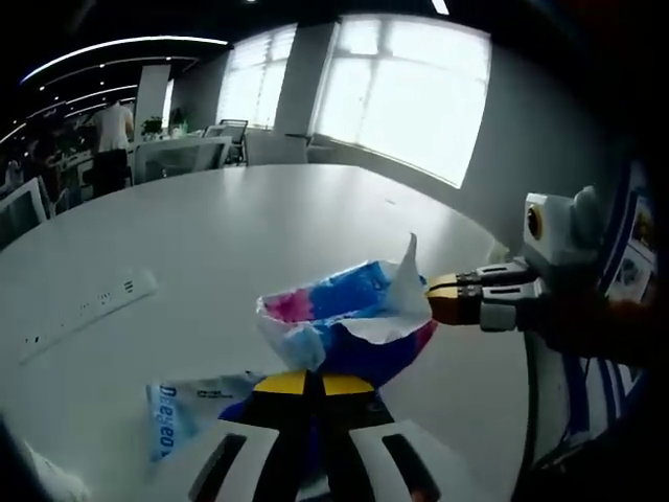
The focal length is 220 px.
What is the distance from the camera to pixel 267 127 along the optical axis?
2734 millimetres

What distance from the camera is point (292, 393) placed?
8.3 centimetres

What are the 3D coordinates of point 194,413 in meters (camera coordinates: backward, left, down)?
(-0.144, 0.122, 0.138)

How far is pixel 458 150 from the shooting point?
4.648 ft

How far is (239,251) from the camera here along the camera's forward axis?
0.36 m

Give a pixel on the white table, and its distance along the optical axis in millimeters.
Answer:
(209, 241), 373 millimeters

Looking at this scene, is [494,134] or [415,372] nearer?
[415,372]

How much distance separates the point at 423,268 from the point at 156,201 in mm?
730

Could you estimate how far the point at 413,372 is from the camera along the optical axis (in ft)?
0.76

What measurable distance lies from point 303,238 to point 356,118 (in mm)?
2202

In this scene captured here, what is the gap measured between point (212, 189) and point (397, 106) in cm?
192.4

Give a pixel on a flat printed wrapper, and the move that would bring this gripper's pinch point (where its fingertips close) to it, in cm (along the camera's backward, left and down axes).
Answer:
(188, 408), offset (-2.1, 12.7, 8.4)

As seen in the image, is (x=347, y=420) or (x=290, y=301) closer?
(x=347, y=420)

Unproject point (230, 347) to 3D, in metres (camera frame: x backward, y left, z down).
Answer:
(-0.223, 0.109, 0.094)

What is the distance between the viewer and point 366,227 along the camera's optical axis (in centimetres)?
52.1

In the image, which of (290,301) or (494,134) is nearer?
(290,301)

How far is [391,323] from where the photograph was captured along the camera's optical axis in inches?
4.60

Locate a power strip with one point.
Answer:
(89, 310)

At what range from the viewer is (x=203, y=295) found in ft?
0.89

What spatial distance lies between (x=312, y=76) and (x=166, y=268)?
2.84 meters
